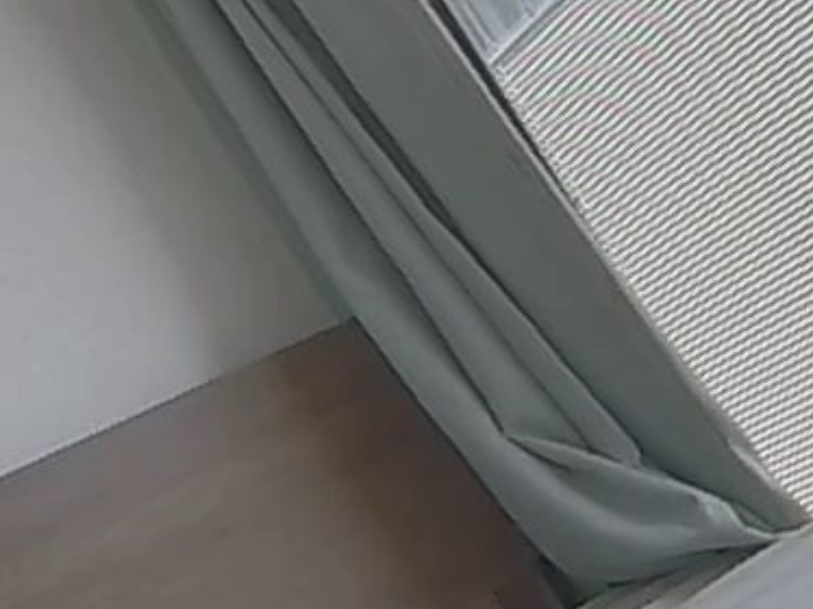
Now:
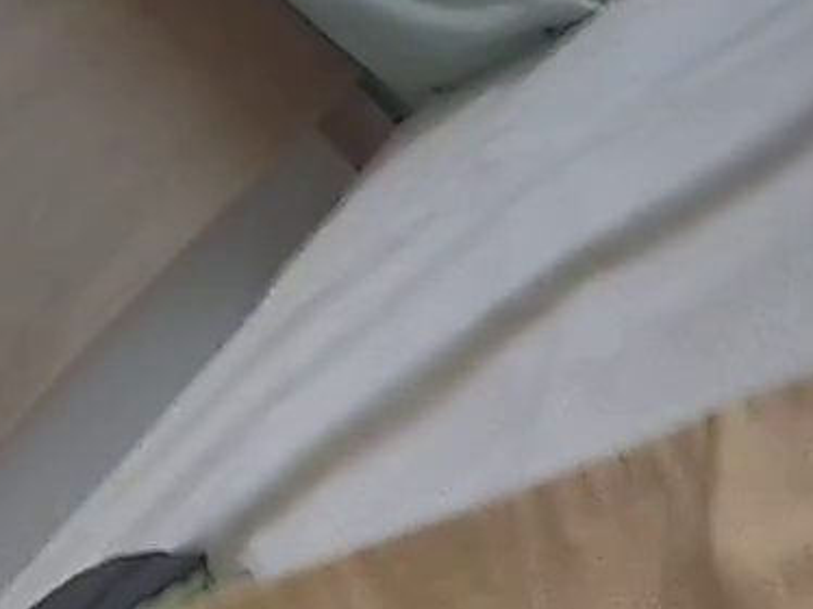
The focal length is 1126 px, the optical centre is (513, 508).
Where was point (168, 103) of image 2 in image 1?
[353, 557]
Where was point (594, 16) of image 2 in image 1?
[765, 549]
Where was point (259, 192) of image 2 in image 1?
out of view
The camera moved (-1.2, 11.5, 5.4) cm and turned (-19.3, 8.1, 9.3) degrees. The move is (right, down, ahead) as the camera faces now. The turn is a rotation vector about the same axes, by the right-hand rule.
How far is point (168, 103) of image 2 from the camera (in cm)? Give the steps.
In image 1: (353, 557)
Lens distortion: too large to triangulate
Estimated depth ≈ 116.1 cm
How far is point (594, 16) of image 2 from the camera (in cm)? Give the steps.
In image 1: (765, 549)
Lens distortion: too large to triangulate
Estimated depth ≈ 112.7 cm
